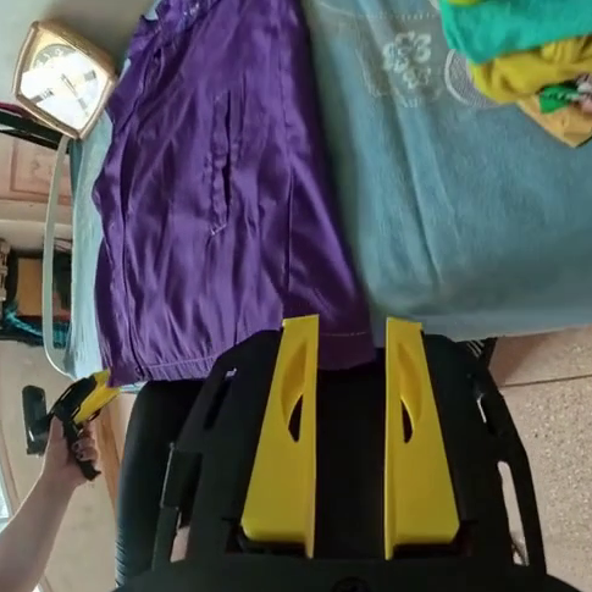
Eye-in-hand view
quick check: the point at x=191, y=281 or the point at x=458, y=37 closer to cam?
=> When the point at x=191, y=281 and the point at x=458, y=37 are compared by distance to the camera, the closer is the point at x=458, y=37.
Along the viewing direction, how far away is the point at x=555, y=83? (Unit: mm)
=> Seen from the camera, the point at x=555, y=83 lies at a depth of 118 mm.
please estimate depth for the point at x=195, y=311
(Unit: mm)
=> Measured from the camera, the point at x=195, y=311 is 405 mm away.
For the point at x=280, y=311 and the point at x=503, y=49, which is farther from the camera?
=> Of the point at x=280, y=311 and the point at x=503, y=49, the more remote from the camera is the point at x=280, y=311.
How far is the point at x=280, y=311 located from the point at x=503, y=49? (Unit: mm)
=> Straight-line distance, the point at x=280, y=311 to the point at x=503, y=49: 233 mm.
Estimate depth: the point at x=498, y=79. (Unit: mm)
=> From where the picture was taken, the point at x=498, y=79 is about 131 mm away.
